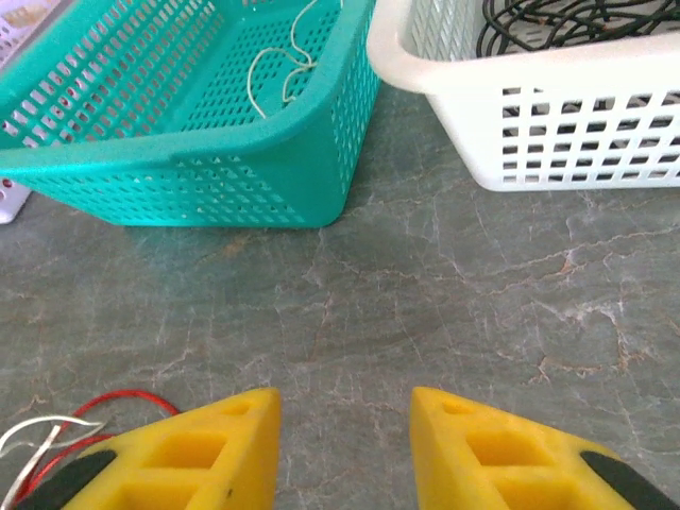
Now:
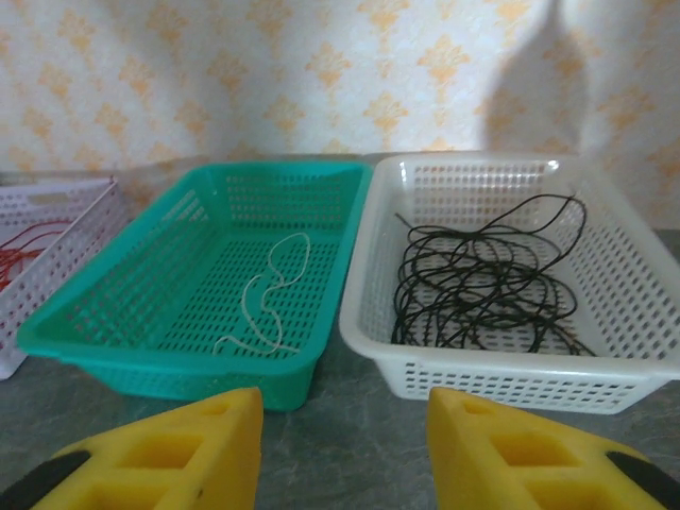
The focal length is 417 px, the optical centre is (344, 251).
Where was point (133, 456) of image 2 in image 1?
on the gripper
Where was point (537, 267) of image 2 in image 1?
out of view
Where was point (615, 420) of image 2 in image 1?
out of view
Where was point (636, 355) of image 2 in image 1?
out of view
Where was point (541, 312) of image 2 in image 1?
out of view
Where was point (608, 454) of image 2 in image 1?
on the gripper
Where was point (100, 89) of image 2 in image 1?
out of view
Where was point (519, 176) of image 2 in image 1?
out of view
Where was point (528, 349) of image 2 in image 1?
out of view
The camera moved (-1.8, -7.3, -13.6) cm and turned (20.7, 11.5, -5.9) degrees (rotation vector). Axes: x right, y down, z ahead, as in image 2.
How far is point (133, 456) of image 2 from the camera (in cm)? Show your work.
In image 1: it moves with the camera, so can't triangulate
Depth ≈ 6.6 cm
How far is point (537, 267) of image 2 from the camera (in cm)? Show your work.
In image 1: out of view, so can't triangulate
Depth ≈ 47.9 cm
